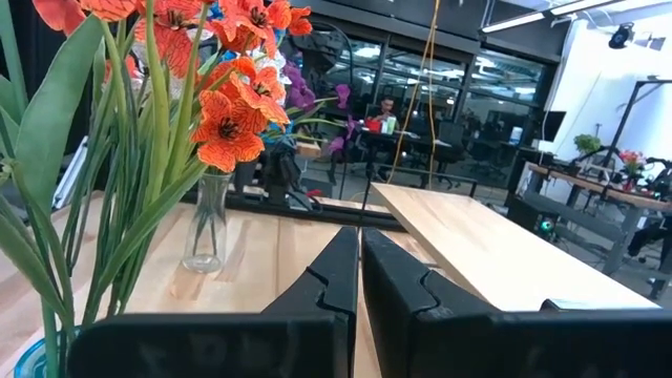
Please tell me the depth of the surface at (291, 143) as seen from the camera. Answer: Around 73.9 centimeters.
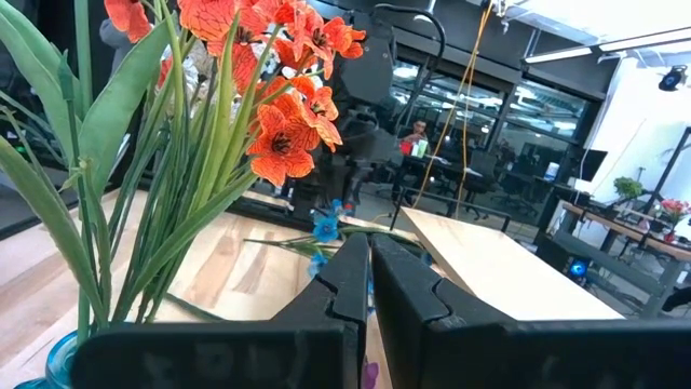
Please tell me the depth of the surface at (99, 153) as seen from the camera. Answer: Around 15.7 centimeters.
